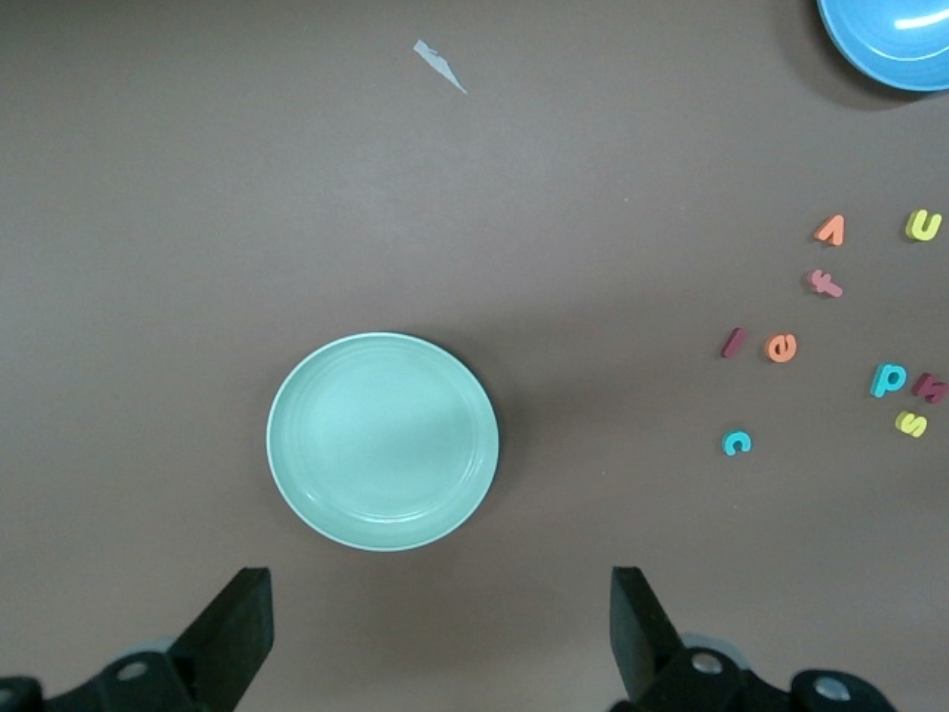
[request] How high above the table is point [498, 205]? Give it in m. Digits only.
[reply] 0.000
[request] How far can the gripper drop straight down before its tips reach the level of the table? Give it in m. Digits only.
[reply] 0.348
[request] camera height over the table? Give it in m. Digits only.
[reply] 0.496
